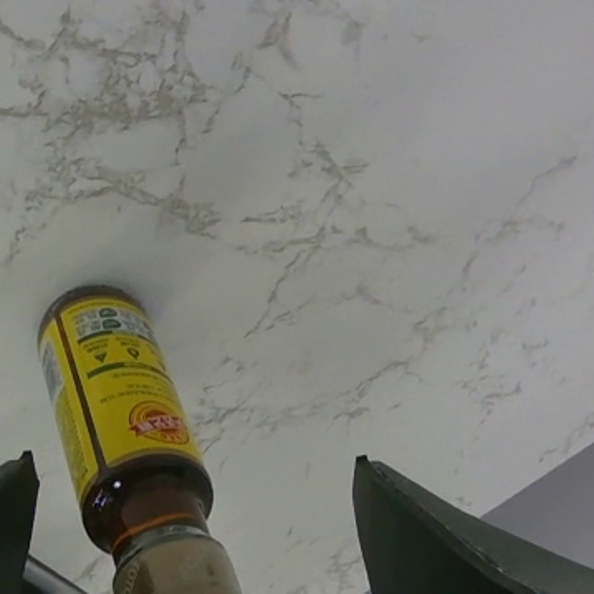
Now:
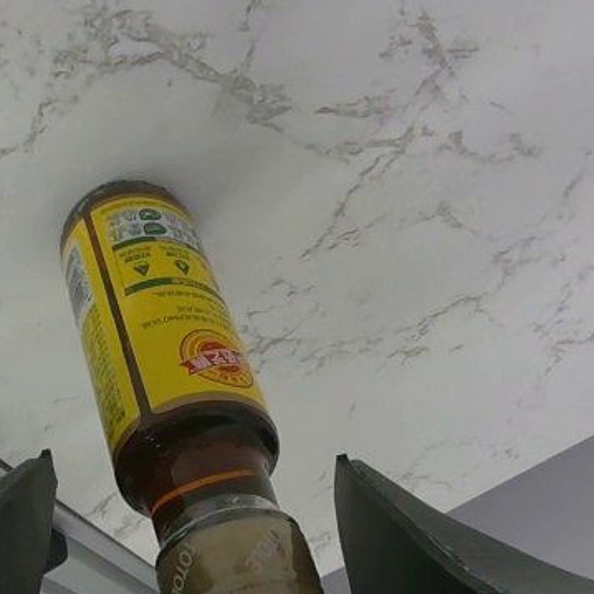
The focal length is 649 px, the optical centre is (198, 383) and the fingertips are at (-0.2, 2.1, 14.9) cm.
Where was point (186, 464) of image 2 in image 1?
[135, 505]
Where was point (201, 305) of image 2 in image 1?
[147, 382]
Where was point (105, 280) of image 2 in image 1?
[72, 367]
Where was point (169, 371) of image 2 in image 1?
[121, 434]
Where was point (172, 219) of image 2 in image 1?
[127, 315]
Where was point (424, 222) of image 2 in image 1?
[346, 302]
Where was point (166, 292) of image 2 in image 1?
[119, 373]
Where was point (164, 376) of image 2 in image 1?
[117, 438]
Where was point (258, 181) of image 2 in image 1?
[200, 278]
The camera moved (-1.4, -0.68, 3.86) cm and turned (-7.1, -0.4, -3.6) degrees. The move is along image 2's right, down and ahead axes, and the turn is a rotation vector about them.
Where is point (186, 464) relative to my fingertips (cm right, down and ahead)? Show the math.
Same point in image 1: (135, 505)
Lens distortion: small
Corrected for the turn = (135, 505) rotated by (7.1, 0.4, 3.6) degrees = (136, 419)
Disparity in x = 136 - 186 = -50 px
Pixels from centre = 136 - 198 = -62 px
Depth = (focal length * move right - pixels from centre * move ahead) / disparity = (649 * (-1.4) - (-62) * 3.86) / (-50) = (-908.6 - (-239.32)) / (-50) = -669.28 / (-50) = 13.4 cm
Right of the camera = (x - centre x) * depth / focal length = (186 - 198) * 13.4 / 649 = -0.2 cm
Down from the camera = (y - centre y) * depth / focal length = (464 - 383) * 13.4 / 649 = 1.7 cm
Offset = (right, down, depth) - fingertips = (-0.2, 1.7, 13.4) - (-0.2, 2.1, 14.9) = (0.0, -0.4, -1.5) cm
Is that point where the fingertips would close? maybe
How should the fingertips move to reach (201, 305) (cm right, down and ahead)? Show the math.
Same point in image 1: (147, 382)
Lens distortion: small
Corrected for the turn = (147, 382) rotated by (7.1, 0.4, 3.6) degrees = (154, 298)
Disparity in x = 154 - 201 = -47 px
Pixels from centre = 154 - 198 = -44 px
Depth = (focal length * move right - pixels from centre * move ahead) / disparity = (649 * (-1.4) - (-44) * 3.86) / (-47) = (-908.6 - (-169.84)) / (-47) = -738.76 / (-47) = 15.7 cm
Right of the camera = (x - centre x) * depth / focal length = (201 - 198) * 15.7 / 649 = 0.1 cm
Down from the camera = (y - centre y) * depth / focal length = (305 - 383) * 15.7 / 649 = -1.9 cm
Offset = (right, down, depth) - fingertips = (0.1, -1.9, 15.7) - (-0.2, 2.1, 14.9) = (0.3, -4.0, 0.8) cm
Is that point where the fingertips would close? no
